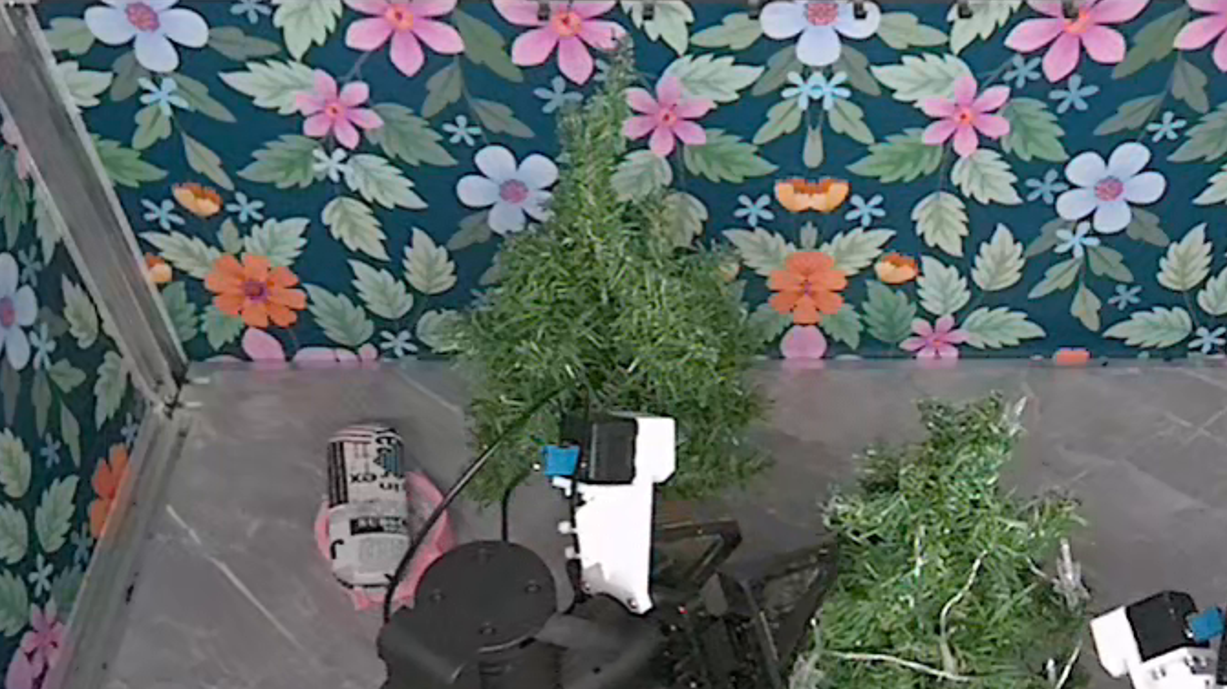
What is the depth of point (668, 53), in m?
1.022
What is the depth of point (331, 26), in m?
1.002
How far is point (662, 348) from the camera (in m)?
0.838
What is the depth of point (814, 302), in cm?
121.4
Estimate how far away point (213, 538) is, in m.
1.107
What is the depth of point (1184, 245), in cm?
116.7
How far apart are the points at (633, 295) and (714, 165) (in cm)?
31.2
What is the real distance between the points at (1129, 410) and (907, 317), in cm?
21.6
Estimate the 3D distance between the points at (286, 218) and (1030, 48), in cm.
62.9
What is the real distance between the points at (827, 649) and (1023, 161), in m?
0.566
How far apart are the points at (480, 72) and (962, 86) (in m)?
0.376
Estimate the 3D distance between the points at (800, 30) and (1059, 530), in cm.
49.8
